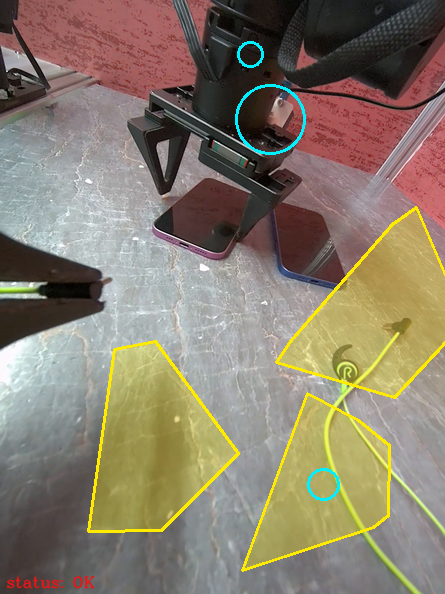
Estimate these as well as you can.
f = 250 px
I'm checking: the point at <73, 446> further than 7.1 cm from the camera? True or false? true
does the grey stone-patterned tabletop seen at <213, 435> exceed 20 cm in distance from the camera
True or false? false
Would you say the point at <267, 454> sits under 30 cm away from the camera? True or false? true
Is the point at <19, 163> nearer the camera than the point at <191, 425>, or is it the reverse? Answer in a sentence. In the comparison between the point at <19, 163> and the point at <191, 425>, the closer to the camera is the point at <191, 425>.
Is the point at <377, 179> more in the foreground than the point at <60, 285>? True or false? false
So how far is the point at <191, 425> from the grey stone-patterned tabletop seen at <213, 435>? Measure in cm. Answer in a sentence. The real-world distance between the point at <191, 425> and the grey stone-patterned tabletop seen at <213, 435> is approximately 1.3 cm.
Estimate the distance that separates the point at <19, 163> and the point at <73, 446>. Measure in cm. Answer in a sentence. The real-world distance between the point at <19, 163> and the point at <73, 446> is approximately 27.6 cm.
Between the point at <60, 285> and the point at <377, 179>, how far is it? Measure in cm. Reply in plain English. Straight-line distance, the point at <377, 179> to the point at <60, 285>: 75.4 cm.
